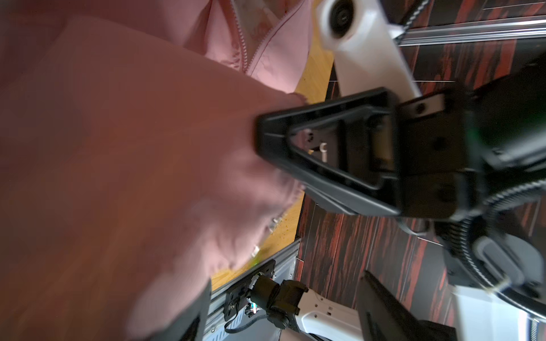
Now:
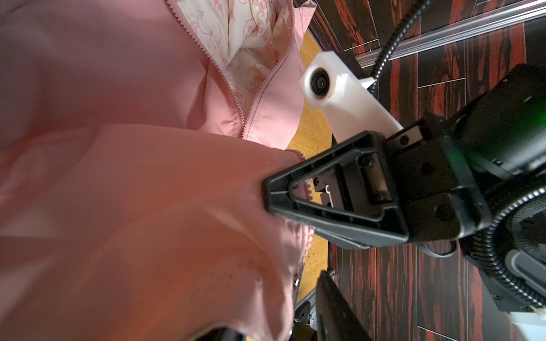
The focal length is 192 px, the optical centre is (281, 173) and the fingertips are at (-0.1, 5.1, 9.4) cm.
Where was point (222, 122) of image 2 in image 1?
[222, 61]
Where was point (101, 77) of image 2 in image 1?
out of view
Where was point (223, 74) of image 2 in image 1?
[232, 4]
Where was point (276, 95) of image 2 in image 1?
[282, 47]
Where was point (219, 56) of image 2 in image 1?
out of view
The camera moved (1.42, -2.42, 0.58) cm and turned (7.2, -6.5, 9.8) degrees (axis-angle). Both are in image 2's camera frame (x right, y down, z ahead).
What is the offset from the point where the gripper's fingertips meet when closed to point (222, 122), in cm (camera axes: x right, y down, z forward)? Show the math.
In image 1: (222, 61)
Lens distortion: small, but non-square pixels can throw off triangulation
Depth ≈ 26.9 cm
Right of the camera ≈ -8.4 cm
Down from the camera ≈ -6.8 cm
From the fingertips = (right, down, depth) − fingertips = (-8.4, -6.8, 26.9) − (-0.1, 5.1, 9.4) = (-8.3, -11.9, 17.5) cm
Is that point where the fingertips would close? no
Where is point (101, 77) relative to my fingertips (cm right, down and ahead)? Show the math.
In image 1: out of view, so can't triangulate
Depth ≈ 17.0 cm
Right of the camera ≈ -16.0 cm
Down from the camera ≈ -8.0 cm
From the fingertips = (right, down, depth) − fingertips = (-16.0, -8.0, 17.0) − (-0.1, 5.1, 9.4) = (-15.9, -13.1, 7.6) cm
Is that point where the fingertips would close? no
